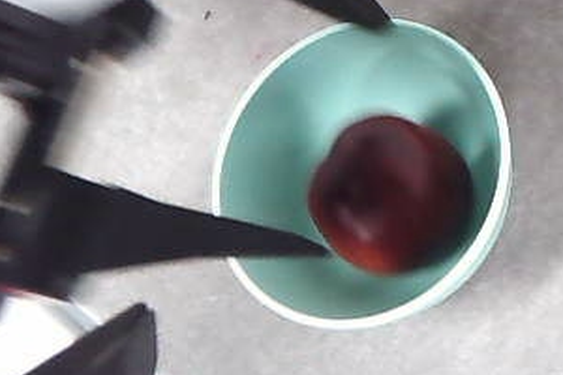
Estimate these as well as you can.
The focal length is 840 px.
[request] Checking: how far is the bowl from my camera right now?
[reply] About 350 millimetres from the camera.
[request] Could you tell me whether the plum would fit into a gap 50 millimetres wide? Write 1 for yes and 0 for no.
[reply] 0
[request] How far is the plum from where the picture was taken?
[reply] Somewhere near 298 millimetres.
